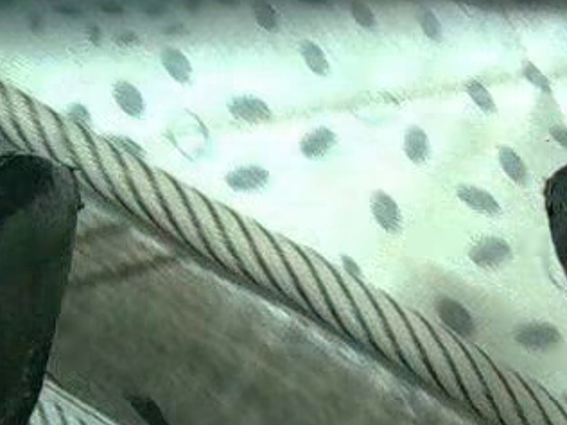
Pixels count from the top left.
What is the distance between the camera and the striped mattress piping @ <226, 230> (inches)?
5.1 inches
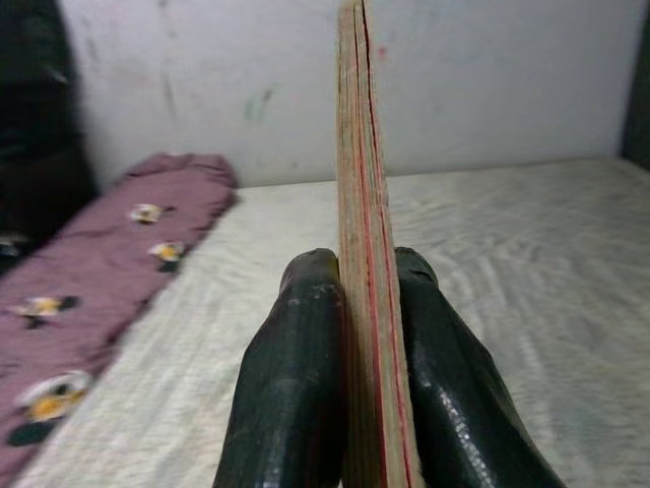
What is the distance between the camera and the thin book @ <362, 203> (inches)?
3.3 inches
